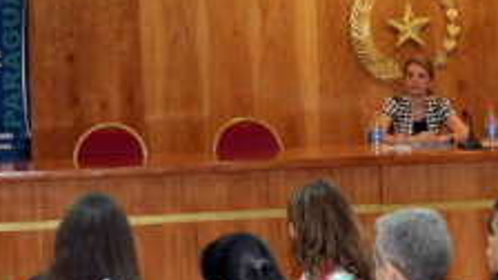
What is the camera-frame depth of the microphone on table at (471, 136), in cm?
951.2
